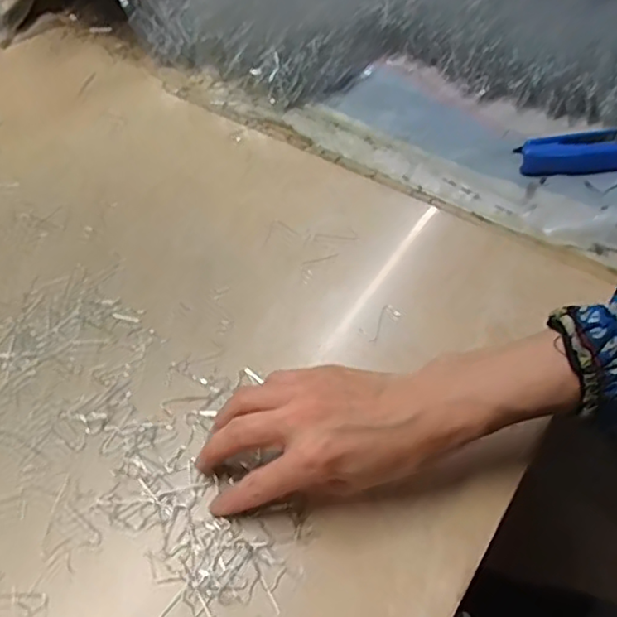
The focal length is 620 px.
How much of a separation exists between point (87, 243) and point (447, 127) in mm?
344

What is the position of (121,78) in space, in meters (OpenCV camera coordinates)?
(-0.176, -0.218, 0.637)

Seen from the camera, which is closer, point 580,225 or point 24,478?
point 24,478

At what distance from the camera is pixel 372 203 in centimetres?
52.7

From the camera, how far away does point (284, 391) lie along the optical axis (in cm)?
35.1

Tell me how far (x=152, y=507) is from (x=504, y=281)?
0.997ft

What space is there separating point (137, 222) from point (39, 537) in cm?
25.6

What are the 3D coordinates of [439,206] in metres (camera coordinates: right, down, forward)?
(0.111, -0.085, 0.521)

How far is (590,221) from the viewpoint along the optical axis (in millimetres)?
490

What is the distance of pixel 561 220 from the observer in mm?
504

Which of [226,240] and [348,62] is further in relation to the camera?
[348,62]

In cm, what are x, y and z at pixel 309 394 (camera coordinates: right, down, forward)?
(0.1, 4.8, 34.3)

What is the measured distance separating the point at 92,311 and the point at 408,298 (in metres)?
0.232

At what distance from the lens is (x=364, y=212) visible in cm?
52.2

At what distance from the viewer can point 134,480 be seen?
1.255ft

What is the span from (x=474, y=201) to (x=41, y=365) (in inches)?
13.99

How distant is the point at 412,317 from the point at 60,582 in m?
0.284

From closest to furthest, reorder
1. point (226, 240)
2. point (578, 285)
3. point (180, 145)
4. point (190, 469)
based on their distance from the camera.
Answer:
1. point (190, 469)
2. point (578, 285)
3. point (226, 240)
4. point (180, 145)

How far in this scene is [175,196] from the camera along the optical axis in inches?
21.27

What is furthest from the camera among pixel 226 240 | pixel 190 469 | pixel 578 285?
pixel 226 240

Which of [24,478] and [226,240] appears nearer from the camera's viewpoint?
[24,478]

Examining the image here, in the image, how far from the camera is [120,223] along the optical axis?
521mm

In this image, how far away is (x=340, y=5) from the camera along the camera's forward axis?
63.1 cm
